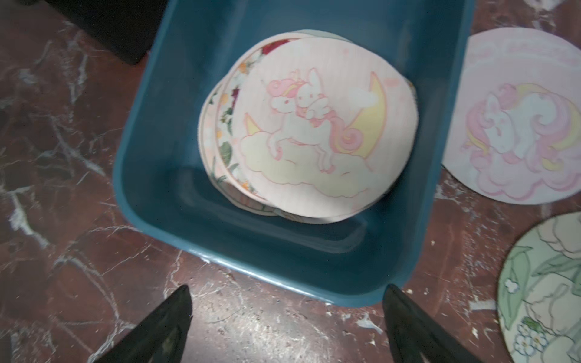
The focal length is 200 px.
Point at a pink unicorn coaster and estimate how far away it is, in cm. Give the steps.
Location: (513, 148)
Opposite edges: (512, 27), (512, 203)
Size in pixels = 203 - 27 = 176 px
Physical size ≈ 18.1 cm
Distance = focal length * physical size / size in pixels = 200 * 18.1 / 176 = 20.6 cm
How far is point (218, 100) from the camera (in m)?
0.236
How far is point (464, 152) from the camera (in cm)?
21.3
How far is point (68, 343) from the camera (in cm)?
22.9
